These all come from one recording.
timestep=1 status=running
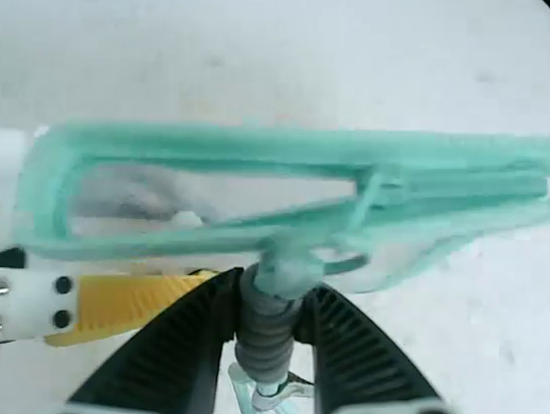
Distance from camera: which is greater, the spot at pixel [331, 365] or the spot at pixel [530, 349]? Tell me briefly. The spot at pixel [530, 349].
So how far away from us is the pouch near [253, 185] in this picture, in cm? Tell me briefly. Close to 33 cm.
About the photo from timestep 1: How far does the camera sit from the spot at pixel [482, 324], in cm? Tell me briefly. The camera is 33 cm from the spot at pixel [482, 324].
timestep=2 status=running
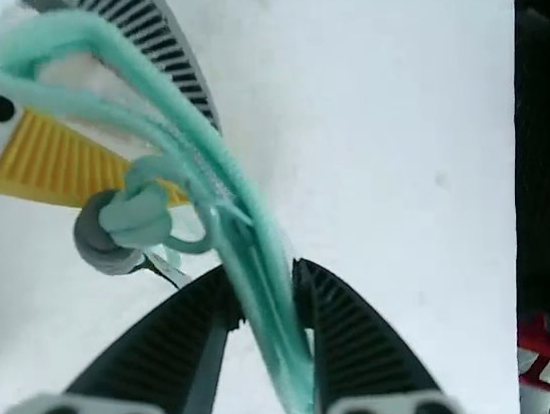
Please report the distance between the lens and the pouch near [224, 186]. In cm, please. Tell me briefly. That's 12 cm.
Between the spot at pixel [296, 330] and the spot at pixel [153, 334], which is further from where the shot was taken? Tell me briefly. The spot at pixel [296, 330], I'd say.
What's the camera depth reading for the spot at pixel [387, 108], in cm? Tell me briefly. Around 35 cm.
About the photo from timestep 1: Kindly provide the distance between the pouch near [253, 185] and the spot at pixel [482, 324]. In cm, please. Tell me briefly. I get 20 cm.
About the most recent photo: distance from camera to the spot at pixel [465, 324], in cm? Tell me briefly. The camera is 40 cm from the spot at pixel [465, 324].
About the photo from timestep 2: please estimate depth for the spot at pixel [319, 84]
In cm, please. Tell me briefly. About 32 cm.
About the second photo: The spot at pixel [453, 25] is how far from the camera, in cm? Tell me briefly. The spot at pixel [453, 25] sits about 36 cm away.
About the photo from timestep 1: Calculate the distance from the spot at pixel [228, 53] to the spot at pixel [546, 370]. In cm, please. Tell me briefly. Straight line: 34 cm.
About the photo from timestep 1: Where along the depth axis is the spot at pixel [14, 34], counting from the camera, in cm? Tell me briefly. About 32 cm from the camera.
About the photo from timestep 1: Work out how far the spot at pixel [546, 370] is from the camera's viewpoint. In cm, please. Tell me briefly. The spot at pixel [546, 370] sits about 34 cm away.
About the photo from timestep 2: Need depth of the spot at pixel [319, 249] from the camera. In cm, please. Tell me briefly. Looks like 33 cm.
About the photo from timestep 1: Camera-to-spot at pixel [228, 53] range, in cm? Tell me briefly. That's 34 cm.
